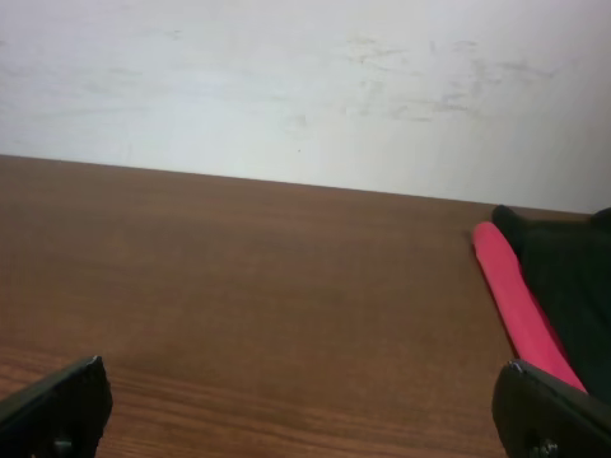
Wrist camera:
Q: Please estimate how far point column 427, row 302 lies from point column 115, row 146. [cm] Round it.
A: ~52 centimetres
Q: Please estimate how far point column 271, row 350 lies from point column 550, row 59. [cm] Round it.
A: ~49 centimetres
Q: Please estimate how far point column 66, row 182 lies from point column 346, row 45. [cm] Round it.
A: ~44 centimetres
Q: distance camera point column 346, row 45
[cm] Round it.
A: ~54 centimetres
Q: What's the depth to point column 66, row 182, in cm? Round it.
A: ~59 centimetres
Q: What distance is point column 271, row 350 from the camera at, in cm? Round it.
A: ~33 centimetres
